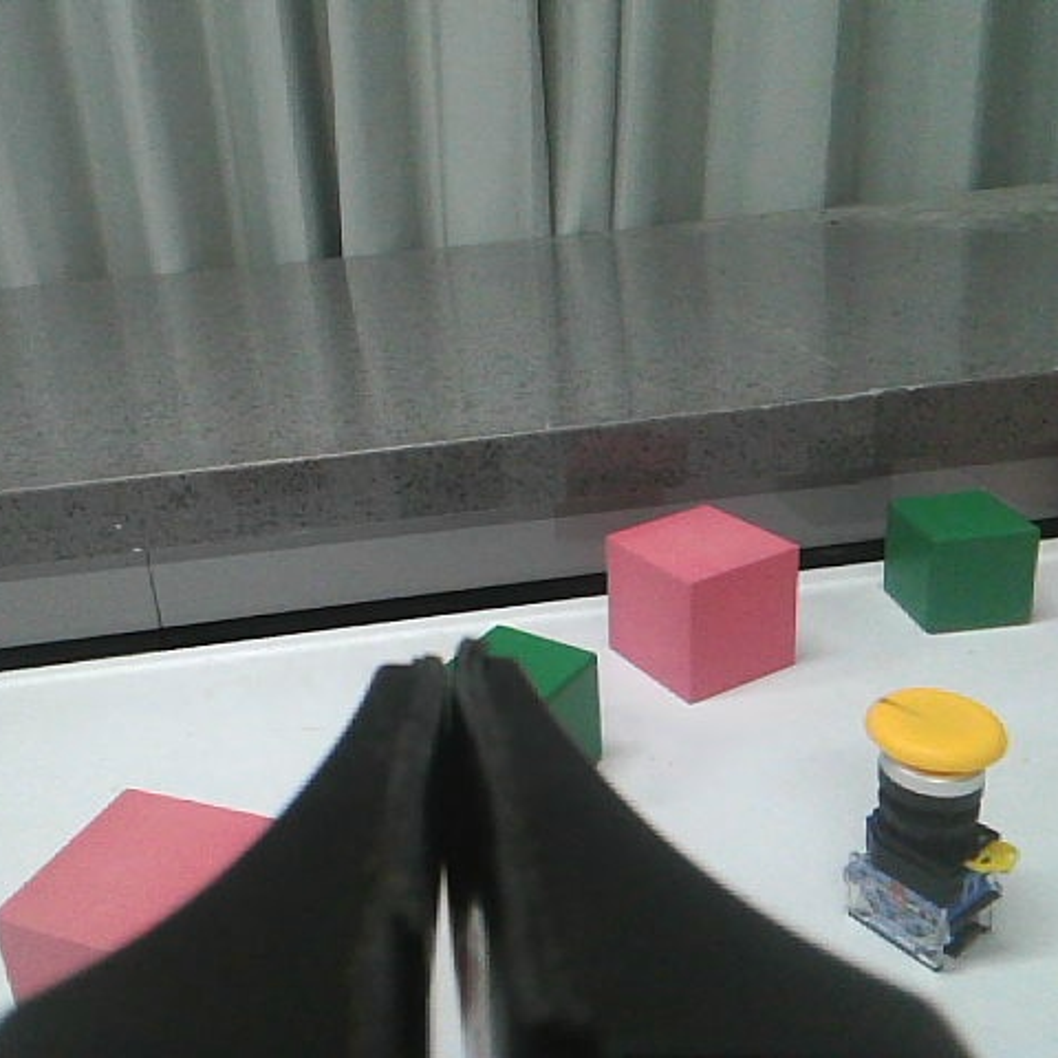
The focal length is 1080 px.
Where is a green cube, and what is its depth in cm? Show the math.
Location: (959, 552)
Edge pixels: (962, 492), (962, 629)
Span in pixels = 629 − 492 = 137 px
Physical span ≈ 6.6 cm
Distance from the camera = focal length × physical span ÷ span in pixels = 1080 × 6.6 ÷ 137 = 52.0 cm
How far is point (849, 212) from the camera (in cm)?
109.1
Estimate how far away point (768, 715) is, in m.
0.46
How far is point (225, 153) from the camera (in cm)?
109.1
